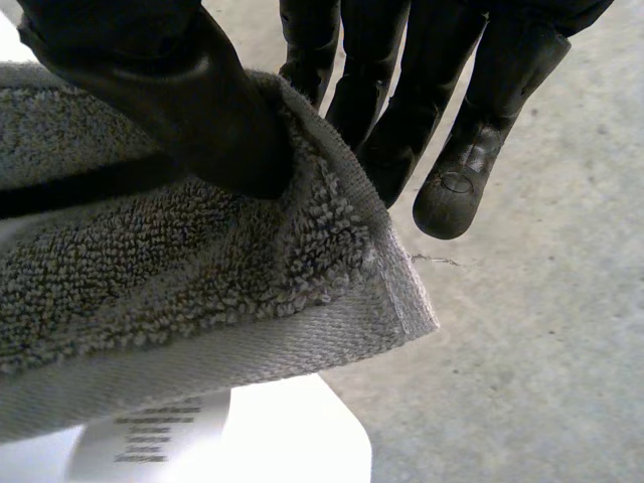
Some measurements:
If I'm looking through this camera, how far away is the point at [251, 392]? Measure in cm. Return JSON.
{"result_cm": 57.1}
Work out how far the point at [638, 143] is from the camera's viewpoint. Measure in cm. Return JSON.
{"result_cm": 63.5}
Estimate the camera's range to the point at [410, 374]. Measure in cm. Return JSON.
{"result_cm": 74.9}
